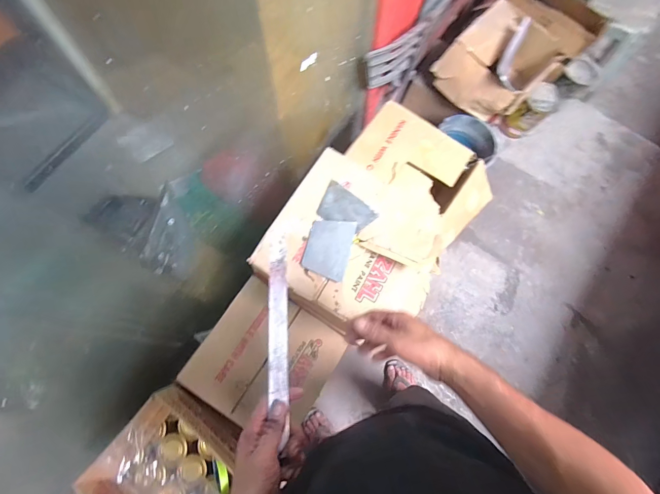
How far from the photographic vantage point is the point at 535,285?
148.2cm

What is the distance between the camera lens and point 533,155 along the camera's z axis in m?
1.648

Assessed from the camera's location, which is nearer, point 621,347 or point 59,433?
point 59,433

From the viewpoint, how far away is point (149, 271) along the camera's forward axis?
0.891 m

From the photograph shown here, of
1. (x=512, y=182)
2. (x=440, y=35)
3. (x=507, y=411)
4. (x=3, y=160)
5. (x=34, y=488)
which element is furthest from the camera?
(x=512, y=182)

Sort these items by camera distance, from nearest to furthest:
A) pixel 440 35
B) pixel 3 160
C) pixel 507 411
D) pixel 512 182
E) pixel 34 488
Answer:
pixel 507 411, pixel 34 488, pixel 3 160, pixel 440 35, pixel 512 182

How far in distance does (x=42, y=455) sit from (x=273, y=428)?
3.040ft

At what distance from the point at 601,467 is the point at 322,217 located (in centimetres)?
59.7

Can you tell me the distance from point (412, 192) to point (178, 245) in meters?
0.676

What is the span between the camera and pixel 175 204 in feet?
2.973

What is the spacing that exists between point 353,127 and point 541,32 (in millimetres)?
848

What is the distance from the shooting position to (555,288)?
1.469m

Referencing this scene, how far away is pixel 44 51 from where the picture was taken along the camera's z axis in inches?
44.72

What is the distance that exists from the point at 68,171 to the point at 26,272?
0.491m

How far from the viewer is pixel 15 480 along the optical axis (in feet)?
2.812

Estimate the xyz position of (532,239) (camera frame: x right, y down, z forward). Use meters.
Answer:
(0.919, -0.033, 1.535)

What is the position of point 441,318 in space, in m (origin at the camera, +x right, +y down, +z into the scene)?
(0.464, 0.297, 1.411)

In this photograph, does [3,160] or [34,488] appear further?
[3,160]

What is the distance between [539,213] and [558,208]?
107mm

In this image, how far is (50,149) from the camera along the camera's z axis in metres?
1.177

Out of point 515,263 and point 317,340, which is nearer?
point 317,340

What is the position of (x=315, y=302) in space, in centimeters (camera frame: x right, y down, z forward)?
(-3.2, 11.9, 72.3)

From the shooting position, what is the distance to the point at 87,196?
4.365ft
